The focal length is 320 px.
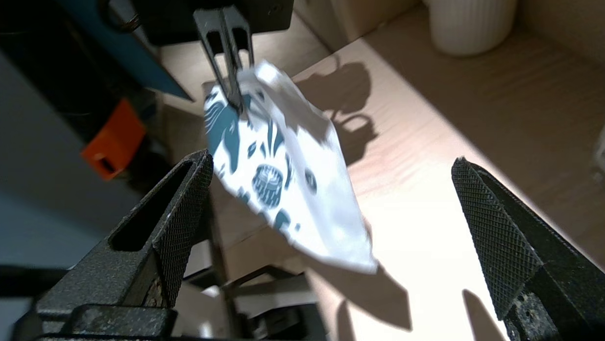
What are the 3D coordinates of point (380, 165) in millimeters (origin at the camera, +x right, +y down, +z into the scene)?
(85, -6, 344)

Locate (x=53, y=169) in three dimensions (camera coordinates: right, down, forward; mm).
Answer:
(-722, -3, 927)

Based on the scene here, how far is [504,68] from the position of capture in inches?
13.71

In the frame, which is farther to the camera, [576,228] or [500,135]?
[500,135]

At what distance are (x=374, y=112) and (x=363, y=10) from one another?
0.557 feet

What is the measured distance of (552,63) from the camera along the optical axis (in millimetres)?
329

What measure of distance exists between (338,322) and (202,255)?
32.5cm

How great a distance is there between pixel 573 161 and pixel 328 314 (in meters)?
0.252

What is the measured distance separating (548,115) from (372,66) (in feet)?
0.699

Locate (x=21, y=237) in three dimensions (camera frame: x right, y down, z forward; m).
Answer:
(-0.772, 0.185, 0.881)

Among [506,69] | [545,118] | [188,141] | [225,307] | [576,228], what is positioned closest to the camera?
[576,228]

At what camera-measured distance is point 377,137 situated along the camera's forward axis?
0.364m

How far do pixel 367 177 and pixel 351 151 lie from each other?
4.2 cm

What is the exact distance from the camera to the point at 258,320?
84.6cm

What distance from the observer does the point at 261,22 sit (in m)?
0.241

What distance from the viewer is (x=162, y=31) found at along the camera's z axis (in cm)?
22.4

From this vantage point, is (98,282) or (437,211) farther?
(437,211)

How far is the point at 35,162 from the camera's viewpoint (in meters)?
0.889

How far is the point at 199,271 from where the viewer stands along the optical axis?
520mm

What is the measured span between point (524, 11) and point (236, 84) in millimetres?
361

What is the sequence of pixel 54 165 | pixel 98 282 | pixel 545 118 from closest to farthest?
pixel 98 282, pixel 545 118, pixel 54 165

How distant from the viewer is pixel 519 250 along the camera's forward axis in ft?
0.252

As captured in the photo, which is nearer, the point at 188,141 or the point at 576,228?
the point at 576,228
